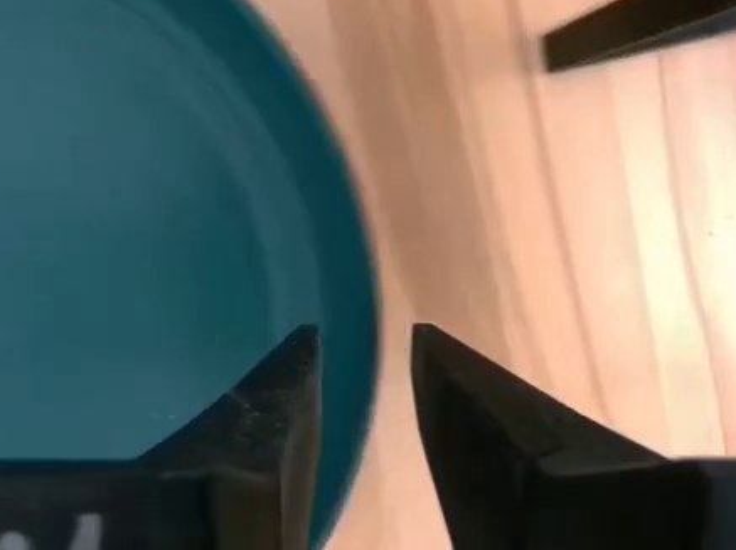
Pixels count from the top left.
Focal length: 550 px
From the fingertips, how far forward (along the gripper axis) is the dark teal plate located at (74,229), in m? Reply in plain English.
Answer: The forward distance from the fingertips along the gripper's axis to the dark teal plate located at (74,229) is 0.038 m.
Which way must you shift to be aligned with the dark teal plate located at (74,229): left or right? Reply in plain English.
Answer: In the photo, the dark teal plate located at (74,229) is found to the left of the gripper.
